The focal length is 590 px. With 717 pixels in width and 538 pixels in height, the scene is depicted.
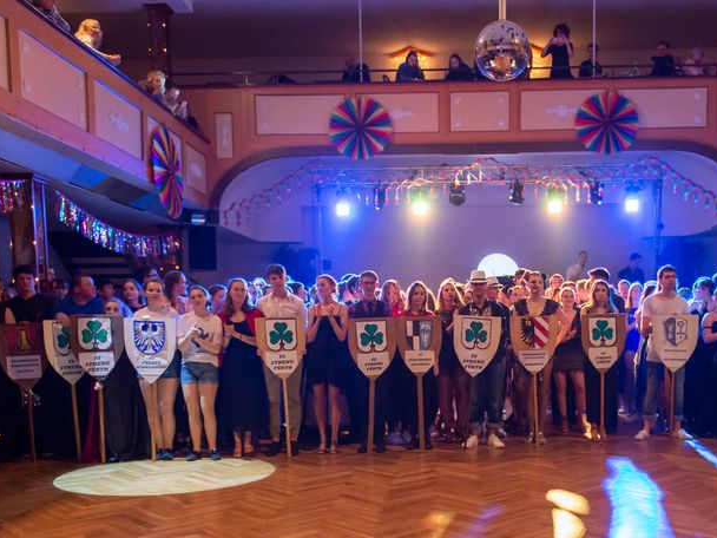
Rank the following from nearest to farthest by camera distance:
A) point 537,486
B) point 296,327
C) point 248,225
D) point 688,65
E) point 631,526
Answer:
point 631,526 < point 537,486 < point 296,327 < point 688,65 < point 248,225

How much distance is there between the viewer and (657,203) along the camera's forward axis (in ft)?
36.7

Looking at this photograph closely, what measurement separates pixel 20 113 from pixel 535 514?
490cm

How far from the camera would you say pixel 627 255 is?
1185cm

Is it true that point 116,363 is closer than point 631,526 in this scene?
No

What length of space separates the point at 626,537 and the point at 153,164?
21.4 feet

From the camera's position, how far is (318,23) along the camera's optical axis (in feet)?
35.2

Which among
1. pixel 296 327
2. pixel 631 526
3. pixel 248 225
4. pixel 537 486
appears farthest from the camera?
pixel 248 225

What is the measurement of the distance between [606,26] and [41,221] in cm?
945

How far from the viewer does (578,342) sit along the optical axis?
504 centimetres

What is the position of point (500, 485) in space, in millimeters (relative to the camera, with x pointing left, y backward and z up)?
(-958, -3894, -1452)

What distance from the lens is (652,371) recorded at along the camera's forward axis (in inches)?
198

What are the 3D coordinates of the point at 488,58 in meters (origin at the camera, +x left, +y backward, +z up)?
(-0.69, -3.05, 1.10)

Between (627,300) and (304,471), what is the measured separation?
435cm

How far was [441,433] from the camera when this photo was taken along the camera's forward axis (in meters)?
5.20

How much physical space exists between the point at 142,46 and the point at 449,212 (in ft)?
22.4

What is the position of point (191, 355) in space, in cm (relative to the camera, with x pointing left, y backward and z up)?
(126, -478, -67)

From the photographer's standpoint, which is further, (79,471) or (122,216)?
(122,216)

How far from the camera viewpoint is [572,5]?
9656mm

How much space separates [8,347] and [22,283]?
1.83 feet

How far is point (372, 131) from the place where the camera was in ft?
28.5

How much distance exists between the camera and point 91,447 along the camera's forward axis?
199 inches

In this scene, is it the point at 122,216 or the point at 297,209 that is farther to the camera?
the point at 297,209
